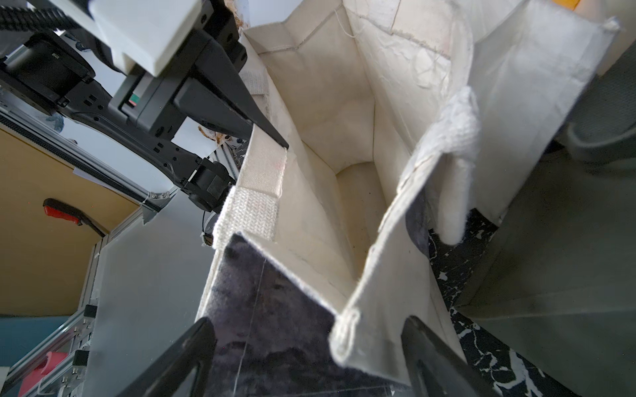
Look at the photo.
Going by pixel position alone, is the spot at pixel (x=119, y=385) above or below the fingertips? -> In the photo, the spot at pixel (x=119, y=385) is below the fingertips.
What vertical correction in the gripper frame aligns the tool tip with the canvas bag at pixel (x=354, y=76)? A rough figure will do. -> Move 9 centimeters up.
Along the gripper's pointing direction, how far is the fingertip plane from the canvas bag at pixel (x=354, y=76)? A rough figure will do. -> Around 25 centimeters to go.
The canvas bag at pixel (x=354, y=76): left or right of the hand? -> Right for the canvas bag at pixel (x=354, y=76).
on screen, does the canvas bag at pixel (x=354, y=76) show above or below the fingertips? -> The canvas bag at pixel (x=354, y=76) appears above the fingertips in the frame.
